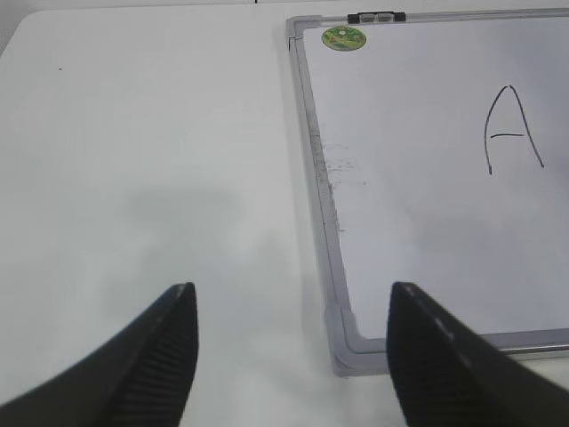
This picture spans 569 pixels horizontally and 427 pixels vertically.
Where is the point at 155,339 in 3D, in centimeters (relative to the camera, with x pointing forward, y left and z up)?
(8.7, 2.6, -2.8)

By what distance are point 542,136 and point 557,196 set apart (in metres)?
0.076

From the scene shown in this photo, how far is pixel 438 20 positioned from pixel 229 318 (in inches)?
18.19

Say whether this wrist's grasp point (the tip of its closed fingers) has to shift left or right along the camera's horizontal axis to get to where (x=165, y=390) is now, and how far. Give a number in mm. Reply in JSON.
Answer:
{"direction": "left", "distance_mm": 27}

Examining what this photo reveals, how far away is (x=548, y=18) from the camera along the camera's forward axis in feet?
1.876

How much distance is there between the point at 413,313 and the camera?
0.098 m

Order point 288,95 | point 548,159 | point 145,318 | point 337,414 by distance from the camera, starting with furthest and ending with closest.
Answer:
point 288,95
point 548,159
point 337,414
point 145,318

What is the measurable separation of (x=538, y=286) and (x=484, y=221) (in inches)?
2.56

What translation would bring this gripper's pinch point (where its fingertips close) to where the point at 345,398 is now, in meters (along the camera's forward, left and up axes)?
(0.171, -0.038, -0.101)

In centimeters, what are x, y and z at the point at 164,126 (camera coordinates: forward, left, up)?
(45.0, 12.3, 7.4)

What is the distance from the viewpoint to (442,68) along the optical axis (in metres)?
0.505

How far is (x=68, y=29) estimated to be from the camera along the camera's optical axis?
21.86 inches

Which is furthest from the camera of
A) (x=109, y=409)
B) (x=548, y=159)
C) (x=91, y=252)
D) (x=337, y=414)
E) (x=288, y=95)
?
(x=288, y=95)

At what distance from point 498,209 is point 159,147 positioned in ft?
1.042

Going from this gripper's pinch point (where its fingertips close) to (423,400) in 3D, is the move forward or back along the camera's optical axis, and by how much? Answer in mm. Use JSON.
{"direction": "back", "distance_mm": 26}

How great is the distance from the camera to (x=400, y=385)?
10.9 cm

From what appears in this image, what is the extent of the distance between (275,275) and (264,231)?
42mm

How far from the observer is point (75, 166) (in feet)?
1.360

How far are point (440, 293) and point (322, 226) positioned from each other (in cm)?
10.5

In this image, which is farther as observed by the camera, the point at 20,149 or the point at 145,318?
the point at 20,149

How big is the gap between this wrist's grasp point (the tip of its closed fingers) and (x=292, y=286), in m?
0.224

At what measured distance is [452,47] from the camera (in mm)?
530

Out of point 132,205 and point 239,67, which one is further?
point 239,67

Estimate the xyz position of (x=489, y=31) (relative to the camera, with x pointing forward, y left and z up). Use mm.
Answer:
(550, -255, 209)

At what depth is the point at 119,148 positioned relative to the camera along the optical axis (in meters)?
0.430

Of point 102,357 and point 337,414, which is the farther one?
point 337,414

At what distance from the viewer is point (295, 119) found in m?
0.459
